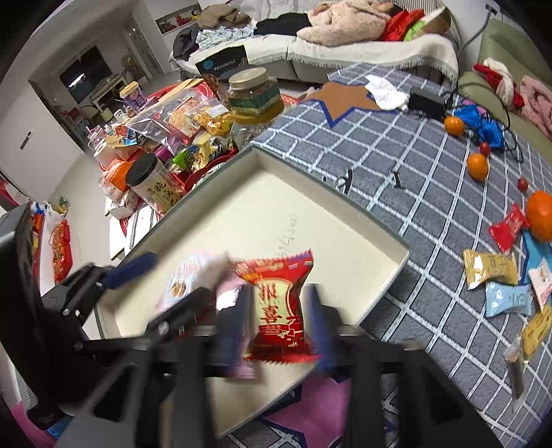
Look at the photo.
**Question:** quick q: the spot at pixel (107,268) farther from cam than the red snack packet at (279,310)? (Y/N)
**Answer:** Y

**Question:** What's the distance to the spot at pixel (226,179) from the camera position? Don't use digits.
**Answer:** twenty-four centimetres

